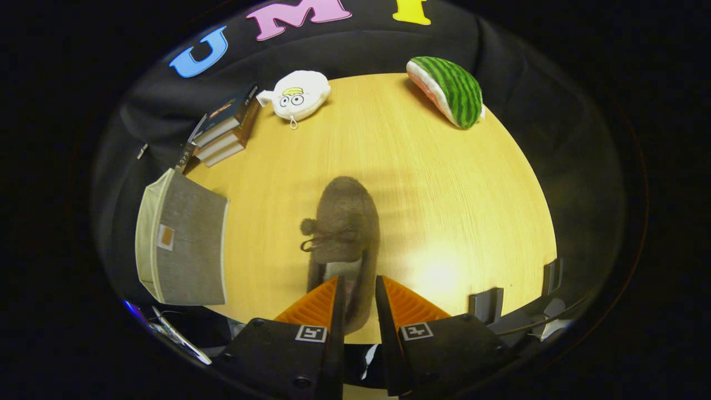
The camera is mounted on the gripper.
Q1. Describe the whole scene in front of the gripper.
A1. A gripper with orange fingers is over a light wooden table, with a brown shoe close to it. Around the table are a grey fabric bin, a stack of books, a white plush item with a cartoon face and something that looks like a watermelon slice. Colourful letters show against a dark backdrop behind the table.

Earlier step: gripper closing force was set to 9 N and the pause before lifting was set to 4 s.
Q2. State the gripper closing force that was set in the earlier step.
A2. The gripper closing force was set to 9 N.

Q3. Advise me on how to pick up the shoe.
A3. Grip its sides gently and lift slowly.

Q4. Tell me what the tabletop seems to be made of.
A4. The tabletop seems to be made of light-coloured wood or a wood-look laminate.

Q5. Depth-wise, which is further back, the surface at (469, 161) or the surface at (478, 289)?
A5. The surface at (469, 161)

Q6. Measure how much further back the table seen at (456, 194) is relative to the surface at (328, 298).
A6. Around 6.0 inches

